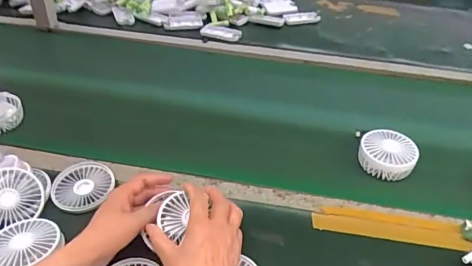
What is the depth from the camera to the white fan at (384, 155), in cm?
68.7
